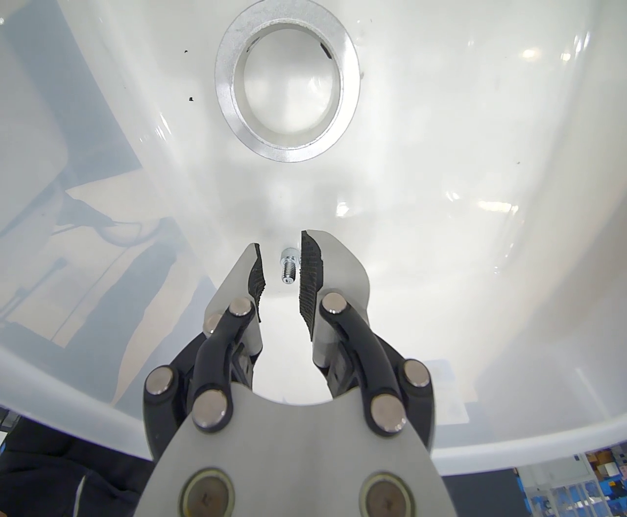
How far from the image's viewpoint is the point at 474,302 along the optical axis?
0.585ft

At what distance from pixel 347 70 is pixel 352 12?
18 mm

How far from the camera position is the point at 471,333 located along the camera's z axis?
0.207 meters

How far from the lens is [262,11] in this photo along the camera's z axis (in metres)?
0.072

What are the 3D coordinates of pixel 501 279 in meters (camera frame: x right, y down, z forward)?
(0.144, 0.020, 0.160)

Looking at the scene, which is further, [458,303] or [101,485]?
[101,485]

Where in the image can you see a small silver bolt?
(288, 267)

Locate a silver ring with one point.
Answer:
(226,89)

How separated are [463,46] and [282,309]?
0.182 m

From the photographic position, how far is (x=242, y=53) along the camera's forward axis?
3.12 inches

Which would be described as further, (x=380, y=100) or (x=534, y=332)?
(x=534, y=332)

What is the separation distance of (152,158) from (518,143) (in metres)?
0.172

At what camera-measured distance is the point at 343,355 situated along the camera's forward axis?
76 mm

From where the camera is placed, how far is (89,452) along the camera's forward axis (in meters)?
0.464

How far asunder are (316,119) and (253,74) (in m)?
0.029

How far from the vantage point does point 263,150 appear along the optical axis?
3.90 inches

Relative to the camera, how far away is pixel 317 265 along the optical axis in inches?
4.08

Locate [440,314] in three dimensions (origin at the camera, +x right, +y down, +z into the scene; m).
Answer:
(0.116, 0.052, 0.190)

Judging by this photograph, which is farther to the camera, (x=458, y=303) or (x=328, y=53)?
(x=458, y=303)
